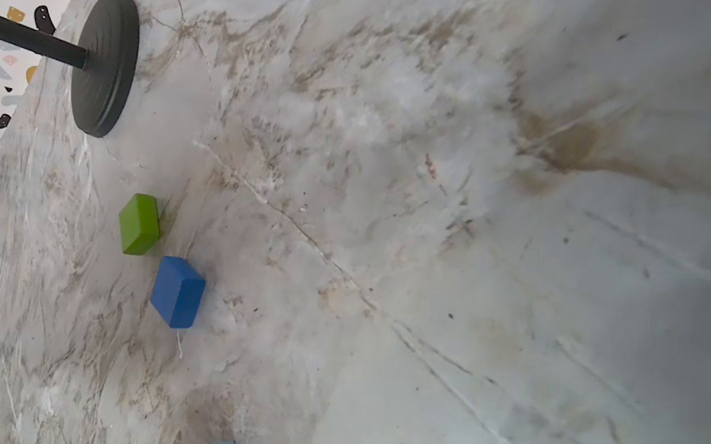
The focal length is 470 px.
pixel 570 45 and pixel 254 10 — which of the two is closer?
pixel 570 45

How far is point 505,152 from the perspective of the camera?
16.5 cm

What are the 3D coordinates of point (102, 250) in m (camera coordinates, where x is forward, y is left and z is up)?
(0.358, 0.211, -0.021)

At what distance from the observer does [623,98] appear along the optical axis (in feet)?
0.487

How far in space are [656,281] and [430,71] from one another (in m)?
0.094

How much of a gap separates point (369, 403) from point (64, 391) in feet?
1.124

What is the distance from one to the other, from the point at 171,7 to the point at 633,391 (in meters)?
0.333

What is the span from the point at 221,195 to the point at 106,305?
0.541 ft

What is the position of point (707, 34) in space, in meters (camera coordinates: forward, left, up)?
(0.141, -0.080, 0.041)

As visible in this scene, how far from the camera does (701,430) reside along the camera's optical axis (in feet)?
0.417

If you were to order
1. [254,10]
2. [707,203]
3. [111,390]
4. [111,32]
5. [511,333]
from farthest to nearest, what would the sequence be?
[111,32] → [111,390] → [254,10] → [511,333] → [707,203]

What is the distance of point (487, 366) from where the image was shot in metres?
0.157

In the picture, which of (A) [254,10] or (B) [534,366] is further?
(A) [254,10]

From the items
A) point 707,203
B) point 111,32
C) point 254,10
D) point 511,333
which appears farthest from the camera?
point 111,32

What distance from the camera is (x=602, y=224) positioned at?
14.6cm

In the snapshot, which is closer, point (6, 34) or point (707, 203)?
point (707, 203)

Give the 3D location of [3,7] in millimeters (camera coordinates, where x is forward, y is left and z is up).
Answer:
(521, 436, 254)

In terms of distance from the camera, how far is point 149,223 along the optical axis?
0.293 metres

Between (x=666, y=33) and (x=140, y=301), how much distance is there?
0.291 metres

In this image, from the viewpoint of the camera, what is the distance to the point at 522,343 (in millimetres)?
153

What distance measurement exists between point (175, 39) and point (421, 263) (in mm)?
245

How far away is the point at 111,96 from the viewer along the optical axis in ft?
1.162

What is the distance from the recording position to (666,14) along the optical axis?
0.146 m
